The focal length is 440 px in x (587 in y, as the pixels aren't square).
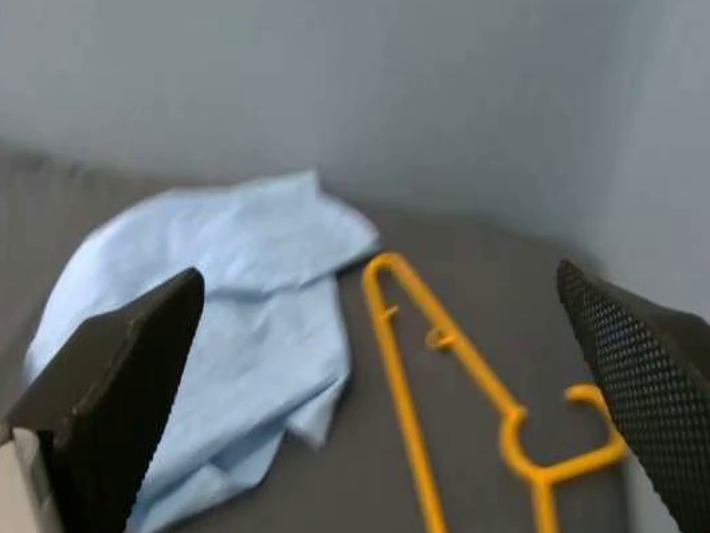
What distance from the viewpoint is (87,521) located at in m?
0.072

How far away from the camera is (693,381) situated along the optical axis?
7.7 cm

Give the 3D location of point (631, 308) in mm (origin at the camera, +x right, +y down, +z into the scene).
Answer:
(59, 7, 94)

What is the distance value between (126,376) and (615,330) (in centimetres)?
10.4

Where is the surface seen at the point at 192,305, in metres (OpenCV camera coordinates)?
(-0.043, 0.008, 0.113)

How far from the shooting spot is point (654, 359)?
86 millimetres

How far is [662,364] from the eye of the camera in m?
0.084

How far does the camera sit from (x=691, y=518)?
0.079 meters

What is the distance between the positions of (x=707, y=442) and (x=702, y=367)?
0.034ft

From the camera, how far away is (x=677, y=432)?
0.266ft

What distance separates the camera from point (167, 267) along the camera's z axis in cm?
48.4

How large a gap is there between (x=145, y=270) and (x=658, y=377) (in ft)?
1.591

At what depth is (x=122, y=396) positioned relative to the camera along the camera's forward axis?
8.2cm

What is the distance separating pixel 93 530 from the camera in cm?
7.3

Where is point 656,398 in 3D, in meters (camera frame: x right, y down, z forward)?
(0.060, 0.019, 0.086)
